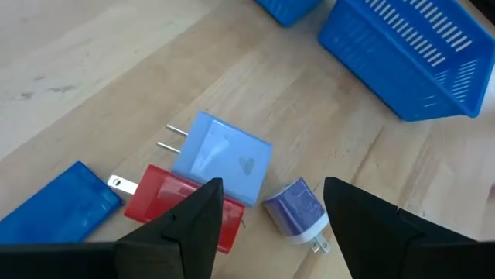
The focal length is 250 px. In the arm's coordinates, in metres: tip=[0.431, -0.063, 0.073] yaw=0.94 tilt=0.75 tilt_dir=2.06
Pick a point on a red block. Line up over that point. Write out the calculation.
Red block: at (163, 193)
Spot straight below the gripper: (237, 196)
Gap right in the image ≈ -0.042 m
Gap up in the image ≈ 0.000 m
Image right, in the arm's axes = (cos(yaw), sin(yaw)) = (cos(0.94), sin(0.94)) = (0.590, 0.808)
Image up, in the arm's axes = (-sin(yaw), cos(yaw)) = (-0.808, 0.590)
Move = gap right × image right + gap up × image up = -0.042 × (0.590, 0.808) + 0.000 × (-0.808, 0.590) = (-0.025, -0.034) m
Target = tip + move = (0.431, -0.063) + (-0.025, -0.034) = (0.406, -0.097) m
Length of the move = √((-0.025)² + (-0.034)²) = 0.042 m
Lined up already (within 0.02 m)? 0.042 ≥ 0.02, so no
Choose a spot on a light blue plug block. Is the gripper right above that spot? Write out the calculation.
Light blue plug block: at (220, 151)
Spot straight below the gripper: (237, 196)
Gap right in the image ≈ -0.011 m
Gap up in the image ≈ 0.027 m
Image right, in the arm's axes = (cos(yaw), sin(yaw)) = (cos(0.94), sin(0.94)) = (0.590, 0.808)
Image up, in the arm's axes = (-sin(yaw), cos(yaw)) = (-0.808, 0.590)
Move = gap right × image right + gap up × image up = -0.011 × (0.590, 0.808) + 0.027 × (-0.808, 0.590) = (-0.028, 0.007) m
Target = tip + move = (0.431, -0.063) + (-0.028, 0.007) = (0.403, -0.056) m
Length of the move = √((-0.028)² + 0.007²) = 0.029 m
Lined up (within 0.02 m)? 0.029 ≥ 0.02, so no
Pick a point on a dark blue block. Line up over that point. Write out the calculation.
Dark blue block: at (57, 209)
Spot straight below the gripper: (237, 196)
Gap right in the image ≈ -0.094 m
Gap up in the image ≈ -0.009 m
Image right, in the arm's axes = (cos(yaw), sin(yaw)) = (cos(0.94), sin(0.94)) = (0.590, 0.808)
Image up, in the arm's axes = (-sin(yaw), cos(yaw)) = (-0.808, 0.590)
Move = gap right × image right + gap up × image up = -0.094 × (0.590, 0.808) + (-0.009) × (-0.808, 0.590) = (-0.048, -0.081) m
Target = tip + move = (0.431, -0.063) + (-0.048, -0.081) = (0.383, -0.144) m
Length of the move = √((-0.048)² + (-0.081)²) = 0.094 m
Lined up already (within 0.02 m)? 0.094 ≥ 0.02, so no
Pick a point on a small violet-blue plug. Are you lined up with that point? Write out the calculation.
Small violet-blue plug: at (298, 213)
Spot straight below the gripper: (237, 196)
Gap right in the image ≈ 0.040 m
Gap up in the image ≈ -0.009 m
Image right, in the arm's axes = (cos(yaw), sin(yaw)) = (cos(0.94), sin(0.94)) = (0.590, 0.808)
Image up, in the arm's axes = (-sin(yaw), cos(yaw)) = (-0.808, 0.590)
Move = gap right × image right + gap up × image up = 0.040 × (0.590, 0.808) + (-0.009) × (-0.808, 0.590) = (0.031, 0.027) m
Target = tip + move = (0.431, -0.063) + (0.031, 0.027) = (0.462, -0.036) m
Length of the move = √(0.031² + 0.027²) = 0.041 m
Lined up (within 0.02 m)? 0.041 ≥ 0.02, so no
